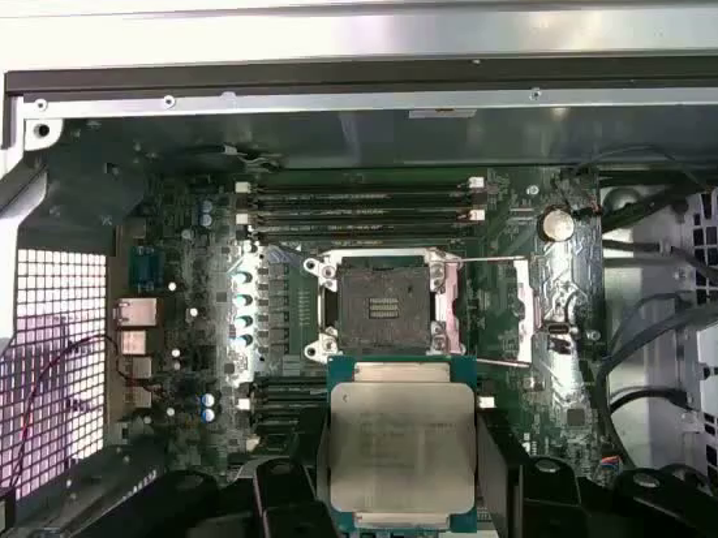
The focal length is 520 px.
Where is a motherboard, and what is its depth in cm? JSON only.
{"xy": [275, 271], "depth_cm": 33.3}
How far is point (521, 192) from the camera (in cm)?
33.9
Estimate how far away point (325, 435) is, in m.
0.144
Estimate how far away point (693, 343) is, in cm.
25.2
